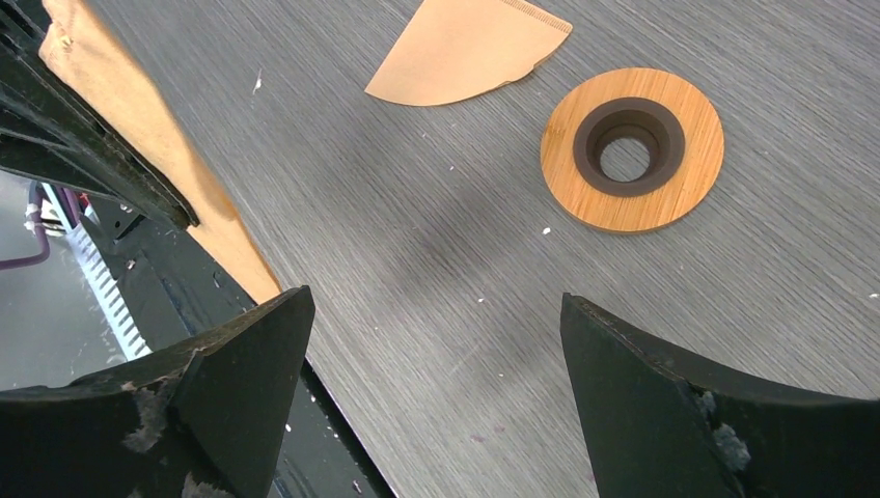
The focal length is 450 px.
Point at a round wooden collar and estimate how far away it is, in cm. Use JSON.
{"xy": [636, 103], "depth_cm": 26.2}
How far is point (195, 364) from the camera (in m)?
0.083
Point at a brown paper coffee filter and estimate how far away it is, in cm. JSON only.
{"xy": [471, 44], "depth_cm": 32.6}
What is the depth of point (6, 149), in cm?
16.0
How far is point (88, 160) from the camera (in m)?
0.143
